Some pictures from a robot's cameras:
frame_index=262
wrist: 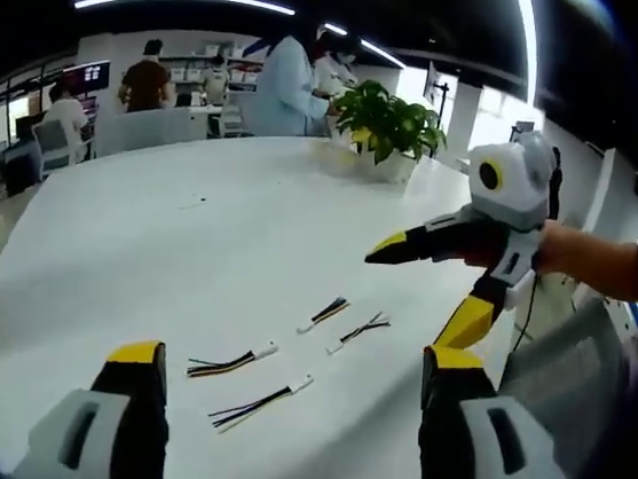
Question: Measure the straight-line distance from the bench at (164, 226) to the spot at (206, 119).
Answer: Around 255.6 centimetres.

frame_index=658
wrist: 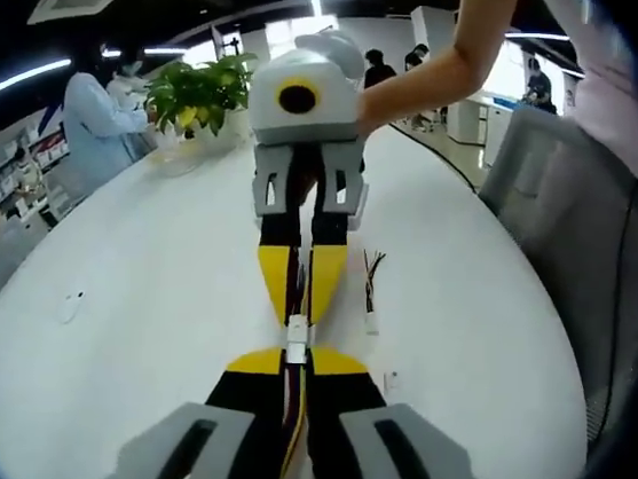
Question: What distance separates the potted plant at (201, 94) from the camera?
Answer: Around 48.6 centimetres.

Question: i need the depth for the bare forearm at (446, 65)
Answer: Around 22.7 centimetres.

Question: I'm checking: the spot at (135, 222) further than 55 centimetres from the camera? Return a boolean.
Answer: False

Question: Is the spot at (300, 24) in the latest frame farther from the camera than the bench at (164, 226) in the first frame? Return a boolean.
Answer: True

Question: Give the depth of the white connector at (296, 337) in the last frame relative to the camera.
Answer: Around 12.1 centimetres.

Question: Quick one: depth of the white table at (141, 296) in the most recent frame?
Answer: Around 21.3 centimetres.

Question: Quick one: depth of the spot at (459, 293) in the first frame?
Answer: Around 35.4 centimetres.

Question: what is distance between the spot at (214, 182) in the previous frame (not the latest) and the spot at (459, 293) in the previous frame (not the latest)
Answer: Around 56.6 centimetres.

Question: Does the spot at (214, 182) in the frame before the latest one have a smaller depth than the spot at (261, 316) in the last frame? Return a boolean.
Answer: False

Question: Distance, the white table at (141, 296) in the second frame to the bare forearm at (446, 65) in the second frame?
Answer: Around 47.6 centimetres.

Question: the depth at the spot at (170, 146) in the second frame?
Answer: Around 60.0 centimetres.

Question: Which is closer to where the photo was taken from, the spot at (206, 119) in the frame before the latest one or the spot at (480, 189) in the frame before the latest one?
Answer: The spot at (480, 189) in the frame before the latest one.

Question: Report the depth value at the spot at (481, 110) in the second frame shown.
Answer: Around 265.6 centimetres.

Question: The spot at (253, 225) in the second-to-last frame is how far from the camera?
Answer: Around 40.5 centimetres.

